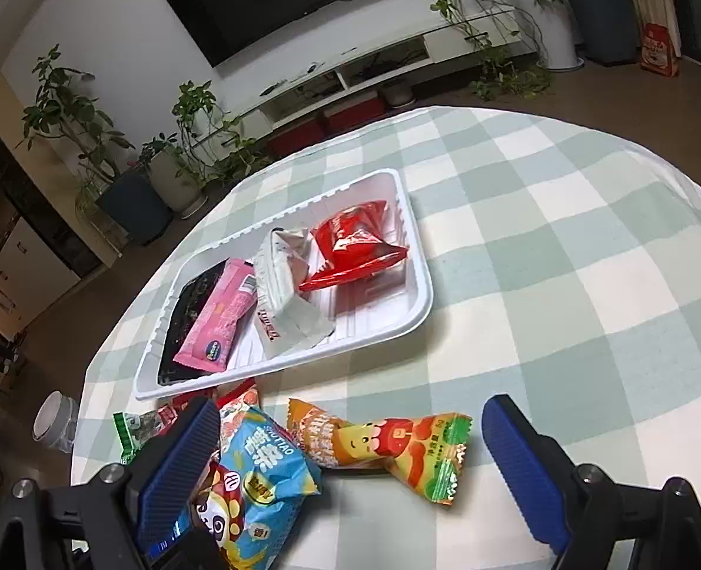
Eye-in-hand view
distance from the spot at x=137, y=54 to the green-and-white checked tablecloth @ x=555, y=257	258.4 centimeters.
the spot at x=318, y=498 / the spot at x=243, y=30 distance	227.3 centimeters.
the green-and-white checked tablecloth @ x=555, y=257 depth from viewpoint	21.8 centimeters.
